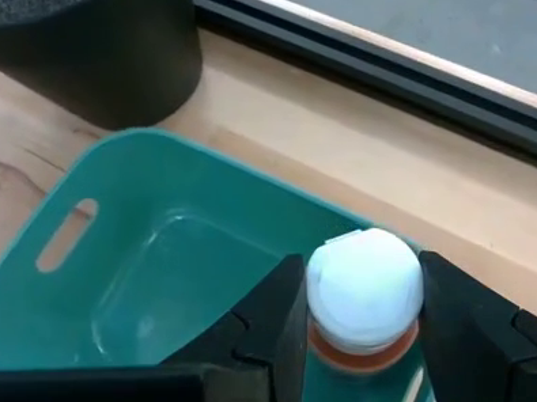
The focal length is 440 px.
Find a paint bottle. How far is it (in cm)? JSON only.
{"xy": [366, 292], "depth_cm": 9.5}
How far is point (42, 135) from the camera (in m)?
0.248
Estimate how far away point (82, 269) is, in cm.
19.3
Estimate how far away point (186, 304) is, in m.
0.208
